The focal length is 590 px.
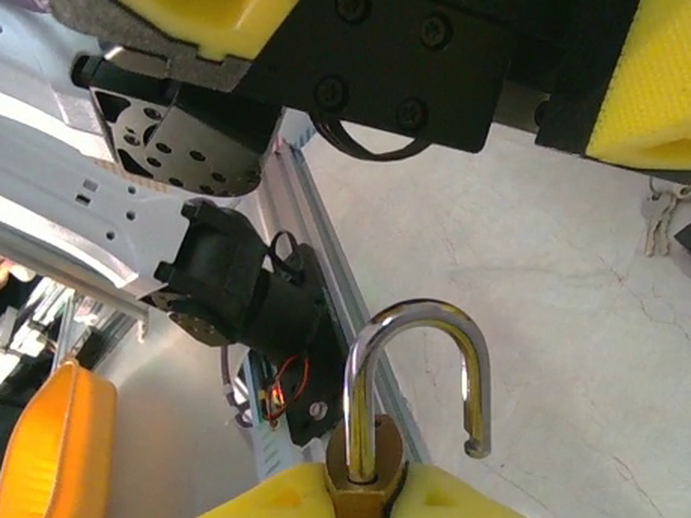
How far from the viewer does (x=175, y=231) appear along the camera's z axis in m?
0.394

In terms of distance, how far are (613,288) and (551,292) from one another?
3.7 cm

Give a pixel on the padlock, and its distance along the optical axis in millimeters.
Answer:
(366,469), 81 millimeters

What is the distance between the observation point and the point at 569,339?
0.321 metres

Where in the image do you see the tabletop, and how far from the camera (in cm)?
(556,368), 31.9 cm

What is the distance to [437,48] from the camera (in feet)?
0.351

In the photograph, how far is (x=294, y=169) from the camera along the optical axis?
0.674 meters

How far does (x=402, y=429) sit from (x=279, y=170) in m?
0.404

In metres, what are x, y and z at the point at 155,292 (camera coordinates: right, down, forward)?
(-0.125, 0.023, 0.391)

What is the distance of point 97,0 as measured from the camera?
63 millimetres

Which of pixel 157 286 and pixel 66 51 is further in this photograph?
pixel 157 286

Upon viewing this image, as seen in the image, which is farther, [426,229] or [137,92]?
[426,229]

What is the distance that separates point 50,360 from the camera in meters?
1.213

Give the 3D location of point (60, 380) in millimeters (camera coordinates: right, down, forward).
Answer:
(-350, 149, 723)

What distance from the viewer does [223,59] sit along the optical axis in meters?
0.076

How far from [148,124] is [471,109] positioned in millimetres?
136

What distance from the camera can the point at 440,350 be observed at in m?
0.386

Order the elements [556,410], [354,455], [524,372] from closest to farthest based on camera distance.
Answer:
[354,455]
[556,410]
[524,372]
